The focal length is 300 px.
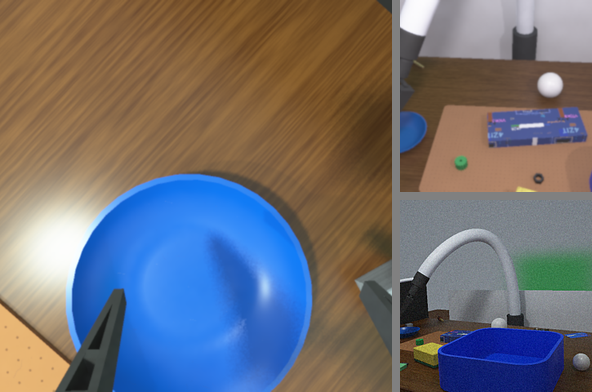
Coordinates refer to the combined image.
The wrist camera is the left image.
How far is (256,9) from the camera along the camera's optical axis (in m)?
0.196

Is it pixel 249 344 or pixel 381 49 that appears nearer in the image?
pixel 249 344

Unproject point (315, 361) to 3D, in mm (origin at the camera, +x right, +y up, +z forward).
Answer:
(73, -102, 188)

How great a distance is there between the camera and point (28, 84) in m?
0.185

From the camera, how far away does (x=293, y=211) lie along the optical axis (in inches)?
7.54

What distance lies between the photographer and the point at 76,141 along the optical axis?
18.5cm

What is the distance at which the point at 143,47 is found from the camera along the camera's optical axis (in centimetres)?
19.0

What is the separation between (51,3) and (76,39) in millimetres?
28

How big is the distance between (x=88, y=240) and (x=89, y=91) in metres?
0.095

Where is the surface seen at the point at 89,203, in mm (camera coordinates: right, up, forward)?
(-66, -4, 184)

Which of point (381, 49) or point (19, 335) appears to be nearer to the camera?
point (19, 335)

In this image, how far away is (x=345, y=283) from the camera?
0.628 ft

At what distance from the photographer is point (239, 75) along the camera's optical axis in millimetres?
193

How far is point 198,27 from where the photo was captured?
193 mm

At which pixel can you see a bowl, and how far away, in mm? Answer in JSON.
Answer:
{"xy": [194, 287], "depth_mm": 182}

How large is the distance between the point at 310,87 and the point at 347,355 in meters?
0.169

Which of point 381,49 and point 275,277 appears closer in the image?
point 275,277

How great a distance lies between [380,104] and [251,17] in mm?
100
